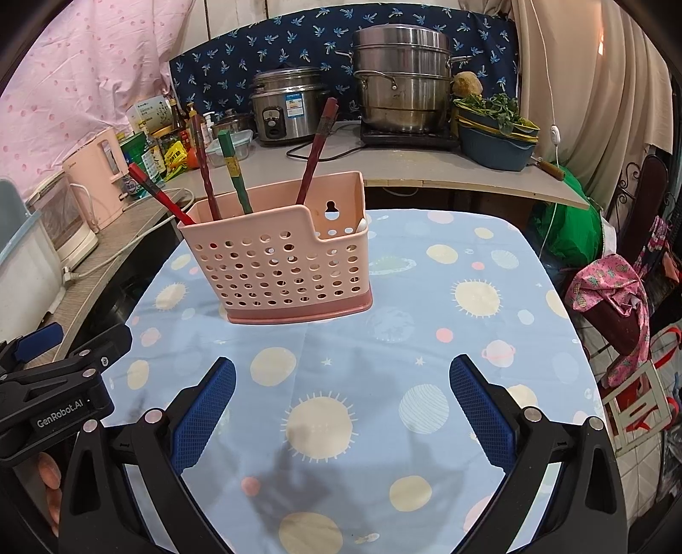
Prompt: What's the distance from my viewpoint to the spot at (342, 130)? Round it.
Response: 33 inches.

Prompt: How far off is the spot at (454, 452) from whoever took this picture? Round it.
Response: 7 inches.

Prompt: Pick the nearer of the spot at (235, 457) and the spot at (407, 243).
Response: The spot at (235, 457).

